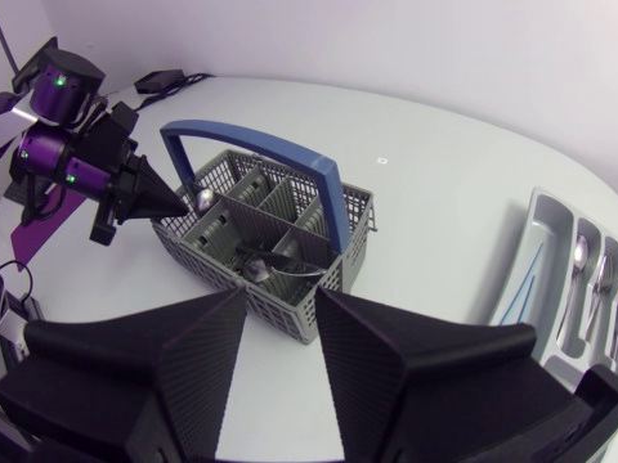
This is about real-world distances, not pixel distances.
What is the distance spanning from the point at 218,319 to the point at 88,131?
0.798 ft

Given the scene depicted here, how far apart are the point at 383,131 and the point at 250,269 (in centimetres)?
44.4

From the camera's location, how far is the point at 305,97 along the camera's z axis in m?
0.715

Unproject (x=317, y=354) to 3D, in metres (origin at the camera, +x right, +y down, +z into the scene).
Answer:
(0.011, 0.141, 0.315)

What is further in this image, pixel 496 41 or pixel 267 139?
pixel 496 41

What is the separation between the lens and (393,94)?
26.67 inches

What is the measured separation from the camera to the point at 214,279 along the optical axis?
1.068ft

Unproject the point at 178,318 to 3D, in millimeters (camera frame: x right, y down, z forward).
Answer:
(-30, 20, 61)

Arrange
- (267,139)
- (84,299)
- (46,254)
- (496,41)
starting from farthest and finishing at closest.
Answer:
(46,254), (496,41), (84,299), (267,139)

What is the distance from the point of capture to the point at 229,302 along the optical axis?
0.271 ft

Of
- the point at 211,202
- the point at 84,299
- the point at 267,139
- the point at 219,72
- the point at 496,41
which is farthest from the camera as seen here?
the point at 219,72

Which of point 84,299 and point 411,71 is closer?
point 84,299

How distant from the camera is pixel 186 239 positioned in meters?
0.308

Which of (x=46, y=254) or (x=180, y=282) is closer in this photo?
(x=180, y=282)

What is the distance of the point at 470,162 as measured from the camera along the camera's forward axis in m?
0.484

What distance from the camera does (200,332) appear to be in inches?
2.36

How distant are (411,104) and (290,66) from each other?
1.245ft

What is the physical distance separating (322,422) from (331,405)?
0.84 inches

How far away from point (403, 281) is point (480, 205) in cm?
20.0

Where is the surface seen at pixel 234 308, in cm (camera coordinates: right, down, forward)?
(-2.3, 2.4, 8.8)

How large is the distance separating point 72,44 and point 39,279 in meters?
2.087

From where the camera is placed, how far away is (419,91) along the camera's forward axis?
0.633 metres

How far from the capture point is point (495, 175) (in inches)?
18.00
